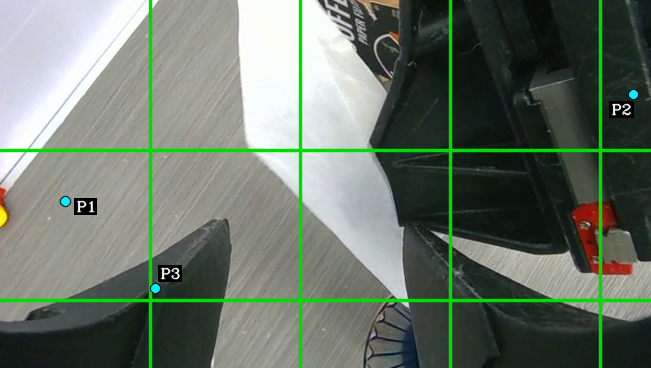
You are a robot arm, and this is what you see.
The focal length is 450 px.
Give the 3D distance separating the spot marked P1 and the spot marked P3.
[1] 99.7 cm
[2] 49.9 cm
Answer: [2] 49.9 cm
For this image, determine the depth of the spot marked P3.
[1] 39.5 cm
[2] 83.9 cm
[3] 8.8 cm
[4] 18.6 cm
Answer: [3] 8.8 cm
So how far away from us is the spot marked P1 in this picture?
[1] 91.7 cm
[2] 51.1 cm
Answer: [2] 51.1 cm
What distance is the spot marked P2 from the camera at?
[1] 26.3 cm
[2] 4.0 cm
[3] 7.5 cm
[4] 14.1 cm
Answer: [3] 7.5 cm
